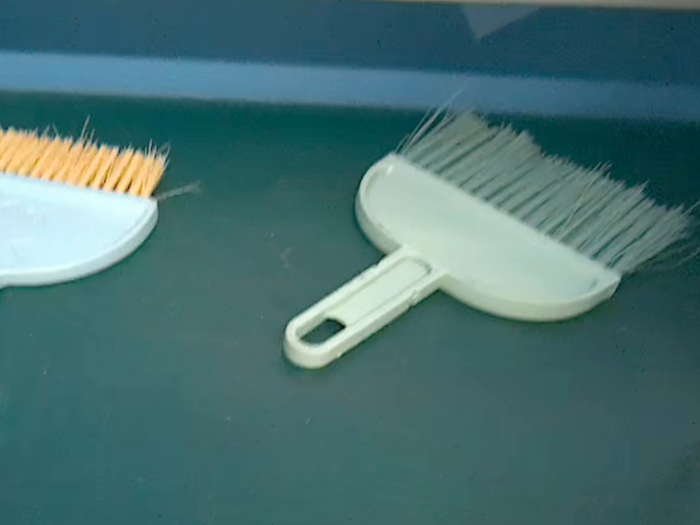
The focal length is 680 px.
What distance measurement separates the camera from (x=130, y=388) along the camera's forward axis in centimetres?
23.8

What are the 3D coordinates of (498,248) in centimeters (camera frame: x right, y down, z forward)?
(5.9, -0.2, 32.9)

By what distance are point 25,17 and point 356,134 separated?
0.190 m

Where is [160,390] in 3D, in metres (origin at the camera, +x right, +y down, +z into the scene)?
(-0.068, 0.042, 0.240)

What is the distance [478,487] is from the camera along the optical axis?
0.774 ft

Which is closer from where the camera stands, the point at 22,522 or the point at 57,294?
the point at 22,522

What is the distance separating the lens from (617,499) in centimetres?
24.5

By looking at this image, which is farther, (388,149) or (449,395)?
(388,149)

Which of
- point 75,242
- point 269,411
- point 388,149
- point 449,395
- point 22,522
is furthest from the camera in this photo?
point 388,149

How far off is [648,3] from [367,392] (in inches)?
8.81

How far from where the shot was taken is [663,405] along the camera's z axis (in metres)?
0.282

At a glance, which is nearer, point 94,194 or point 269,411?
point 269,411

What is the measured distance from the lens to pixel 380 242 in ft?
1.058

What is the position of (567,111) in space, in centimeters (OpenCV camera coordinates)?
(10.8, -6.9, 43.9)

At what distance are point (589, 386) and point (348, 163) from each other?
15.7cm

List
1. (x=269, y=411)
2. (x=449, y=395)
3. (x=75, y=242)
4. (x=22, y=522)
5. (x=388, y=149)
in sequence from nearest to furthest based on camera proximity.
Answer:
1. (x=22, y=522)
2. (x=269, y=411)
3. (x=449, y=395)
4. (x=75, y=242)
5. (x=388, y=149)

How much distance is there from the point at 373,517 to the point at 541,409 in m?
0.082

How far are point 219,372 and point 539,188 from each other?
0.189 metres

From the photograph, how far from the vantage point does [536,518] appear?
0.231 metres

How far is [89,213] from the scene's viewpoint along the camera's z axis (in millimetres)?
305

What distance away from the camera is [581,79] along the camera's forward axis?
0.433 metres

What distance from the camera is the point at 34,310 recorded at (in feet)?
0.853

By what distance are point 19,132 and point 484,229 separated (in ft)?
0.754
